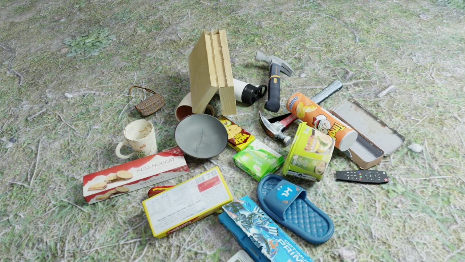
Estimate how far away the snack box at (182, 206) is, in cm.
79.5
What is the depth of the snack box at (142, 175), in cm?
89.8
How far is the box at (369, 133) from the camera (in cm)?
93.4
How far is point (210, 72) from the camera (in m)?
0.938
